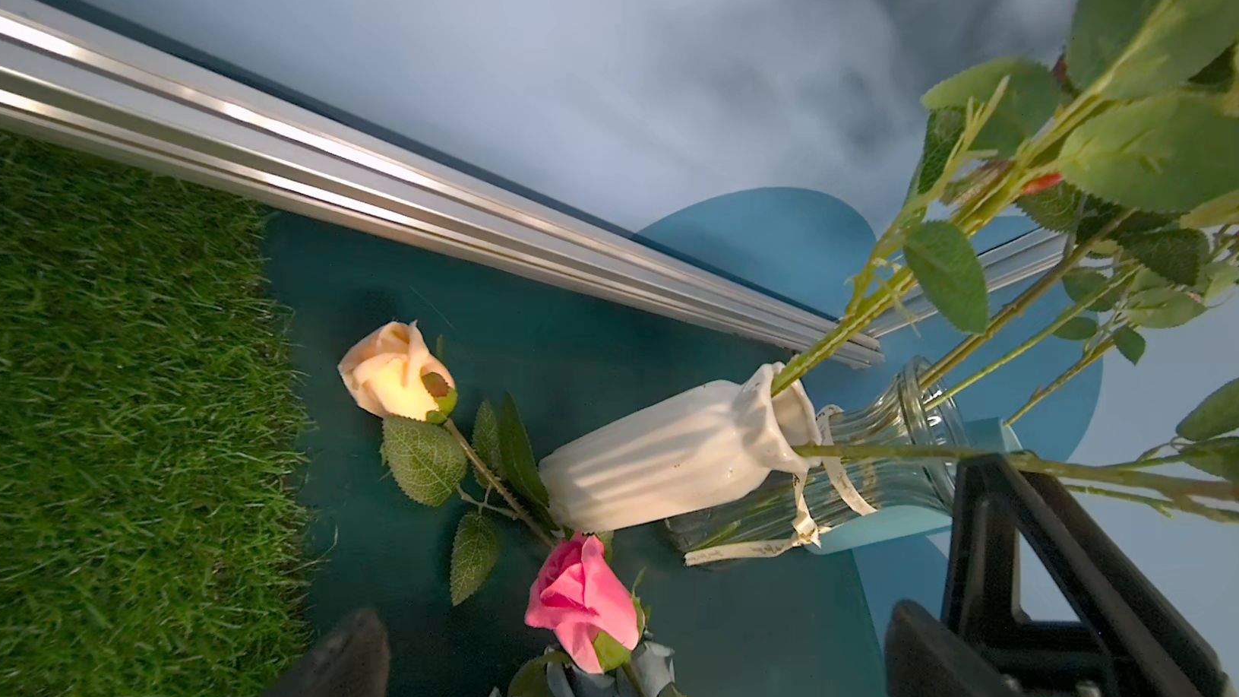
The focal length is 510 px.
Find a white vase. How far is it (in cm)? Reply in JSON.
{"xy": [682, 457], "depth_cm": 25.3}
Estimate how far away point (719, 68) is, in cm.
26.6
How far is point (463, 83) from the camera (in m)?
0.243
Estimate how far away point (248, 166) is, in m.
0.203
